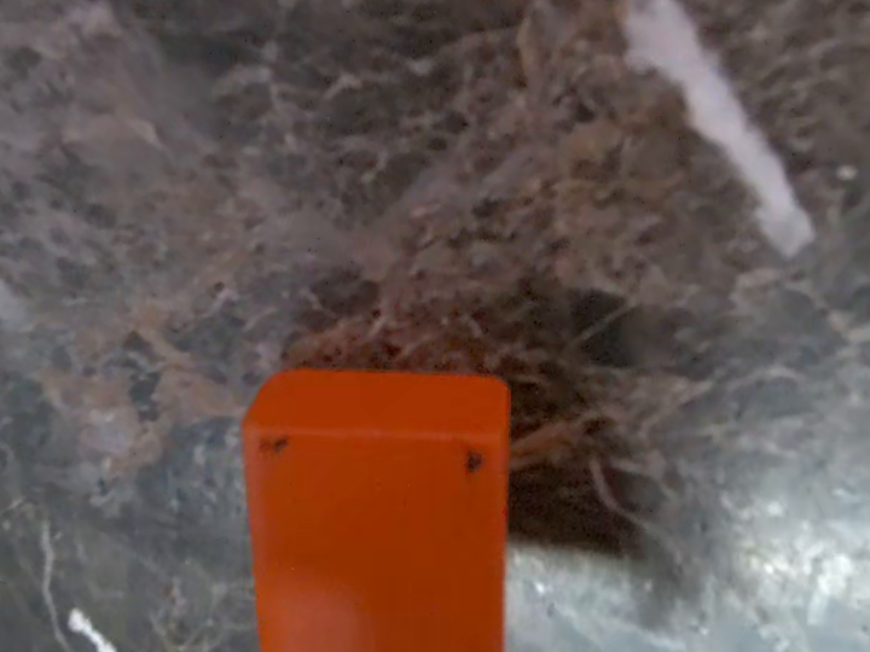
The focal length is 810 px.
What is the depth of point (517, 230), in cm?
9.4
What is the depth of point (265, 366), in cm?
10.3
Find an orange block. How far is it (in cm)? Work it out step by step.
Pixel: (373, 454)
Opposite edges: (258, 625), (502, 630)
Size in pixels = √((502 − 258)² + (630 − 625)²) = 244 px
Physical size ≈ 2.8 cm
Distance = focal length × physical size ÷ size in pixels = 810 × 2.8 ÷ 244 = 9.3 cm
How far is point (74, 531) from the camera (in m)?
0.114
